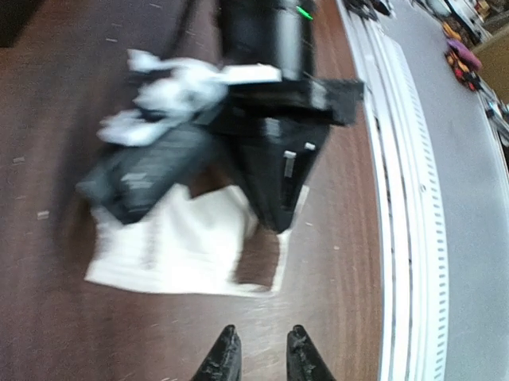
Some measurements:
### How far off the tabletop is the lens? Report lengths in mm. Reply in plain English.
It's 183 mm up.

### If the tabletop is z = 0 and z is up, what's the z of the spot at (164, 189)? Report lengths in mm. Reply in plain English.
It's 88 mm up.

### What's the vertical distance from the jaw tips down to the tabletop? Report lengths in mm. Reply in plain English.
I'd estimate 87 mm.

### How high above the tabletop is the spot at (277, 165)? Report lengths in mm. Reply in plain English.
Its height is 66 mm.

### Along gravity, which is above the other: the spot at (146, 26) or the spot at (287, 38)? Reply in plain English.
The spot at (287, 38) is higher.

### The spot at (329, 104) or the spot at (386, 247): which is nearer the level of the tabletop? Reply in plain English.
The spot at (386, 247) is lower.

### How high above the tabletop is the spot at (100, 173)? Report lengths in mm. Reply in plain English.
It's 98 mm up.

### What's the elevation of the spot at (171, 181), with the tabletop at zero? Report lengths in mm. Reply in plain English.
It's 88 mm up.

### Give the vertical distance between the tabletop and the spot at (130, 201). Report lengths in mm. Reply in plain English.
It's 91 mm up.

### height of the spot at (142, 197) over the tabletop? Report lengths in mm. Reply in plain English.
It's 90 mm up.

